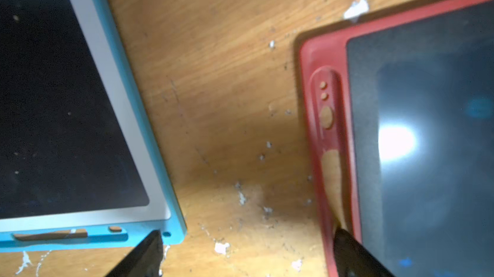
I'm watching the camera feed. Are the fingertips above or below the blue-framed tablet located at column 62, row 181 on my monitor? In the image, the fingertips are below the blue-framed tablet located at column 62, row 181.
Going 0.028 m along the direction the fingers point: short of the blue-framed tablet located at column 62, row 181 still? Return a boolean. False
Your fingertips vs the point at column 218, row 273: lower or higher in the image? The fingertips are higher in the image.
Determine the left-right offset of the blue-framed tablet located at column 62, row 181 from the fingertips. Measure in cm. Roughly 9.0 cm to the left.
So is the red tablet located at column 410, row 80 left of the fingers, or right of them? It's right for the red tablet located at column 410, row 80.
